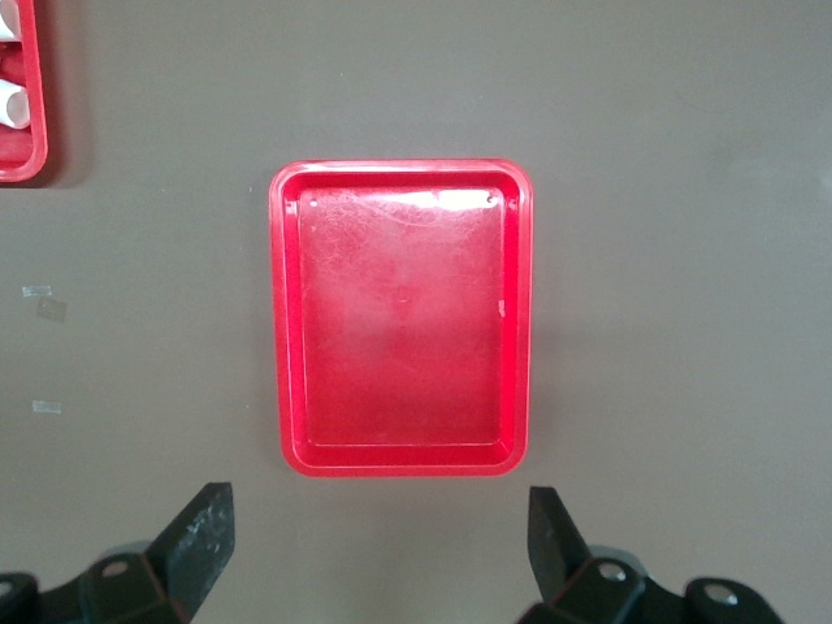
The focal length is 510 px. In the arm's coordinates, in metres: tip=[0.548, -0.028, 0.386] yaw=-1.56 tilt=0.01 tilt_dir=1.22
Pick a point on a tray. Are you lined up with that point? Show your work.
Tray: at (401, 319)
Spot straight below the gripper: (409, 328)
Error right in the picture: about -0.009 m
Error up in the picture: about 0.011 m
Picture right, in the arm's axes = (cos(yaw), sin(yaw)) = (cos(-1.56), sin(-1.56)) = (0.011, -1.000)
Picture up, in the arm's axes = (-sin(yaw), cos(yaw)) = (1.000, 0.011)
Move = error right * picture right + error up * picture up = -0.009 * (0.011, -1.000) + 0.011 * (1.000, 0.011) = (0.011, 0.009) m
New position = tip + move = (0.548, -0.028) + (0.011, 0.009) = (0.559, -0.019) m
Distance to move = sqrt(0.011^2 + 0.009^2) = 0.014 m
Lined up (within 0.02 m)? 0.014 < 0.02, so yes
